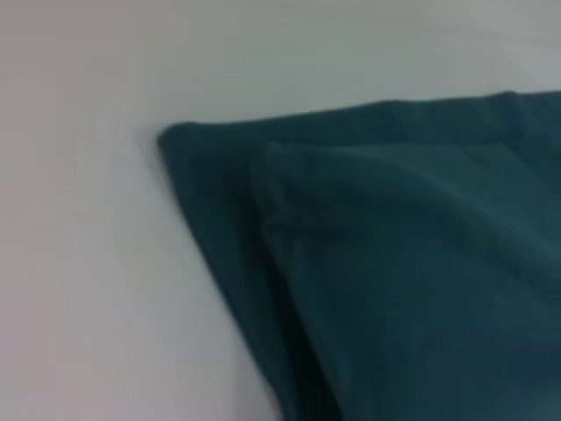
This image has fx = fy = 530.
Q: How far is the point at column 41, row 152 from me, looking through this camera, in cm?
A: 24.7 centimetres
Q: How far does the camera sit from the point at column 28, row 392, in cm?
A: 19.1 centimetres
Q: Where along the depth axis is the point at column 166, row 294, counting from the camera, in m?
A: 0.233 metres
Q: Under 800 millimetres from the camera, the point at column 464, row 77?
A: yes
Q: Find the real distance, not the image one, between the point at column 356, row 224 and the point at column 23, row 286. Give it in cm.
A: 16.6 centimetres
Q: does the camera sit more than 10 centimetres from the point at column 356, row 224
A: yes
